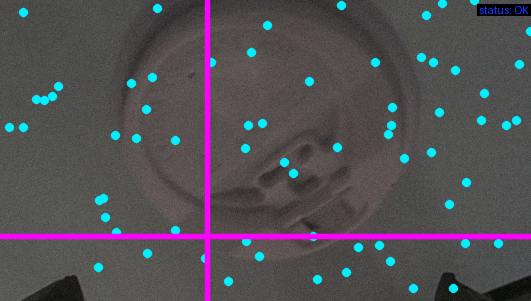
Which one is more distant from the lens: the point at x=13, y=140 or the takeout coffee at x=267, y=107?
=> The point at x=13, y=140
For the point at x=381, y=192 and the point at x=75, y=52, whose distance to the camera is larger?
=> The point at x=75, y=52
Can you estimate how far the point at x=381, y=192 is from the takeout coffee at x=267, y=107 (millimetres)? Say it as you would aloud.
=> Forty-two millimetres
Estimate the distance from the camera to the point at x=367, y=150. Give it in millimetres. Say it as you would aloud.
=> One hundred seventy-five millimetres
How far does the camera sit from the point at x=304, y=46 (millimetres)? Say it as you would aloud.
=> One hundred sixty-one millimetres
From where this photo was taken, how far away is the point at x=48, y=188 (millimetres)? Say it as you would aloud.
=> Three hundred twelve millimetres
